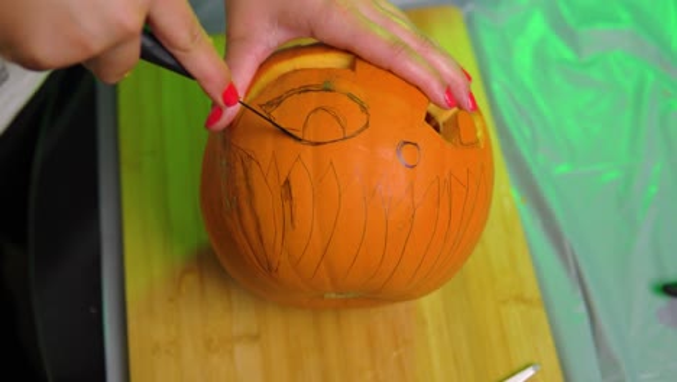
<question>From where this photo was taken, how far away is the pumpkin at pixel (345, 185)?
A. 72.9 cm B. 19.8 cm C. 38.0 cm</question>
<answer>A</answer>
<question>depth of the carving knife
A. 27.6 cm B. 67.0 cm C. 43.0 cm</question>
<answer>B</answer>
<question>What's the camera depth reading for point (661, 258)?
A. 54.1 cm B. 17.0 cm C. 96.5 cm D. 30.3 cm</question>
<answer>C</answer>
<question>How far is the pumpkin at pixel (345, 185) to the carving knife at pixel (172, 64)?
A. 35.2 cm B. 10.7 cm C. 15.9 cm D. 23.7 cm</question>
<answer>C</answer>
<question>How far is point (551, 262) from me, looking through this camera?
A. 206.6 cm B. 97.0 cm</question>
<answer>B</answer>
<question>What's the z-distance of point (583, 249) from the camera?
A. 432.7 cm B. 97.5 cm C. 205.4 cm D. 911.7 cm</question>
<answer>B</answer>
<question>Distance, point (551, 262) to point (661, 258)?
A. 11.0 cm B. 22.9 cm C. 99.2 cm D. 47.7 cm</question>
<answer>A</answer>
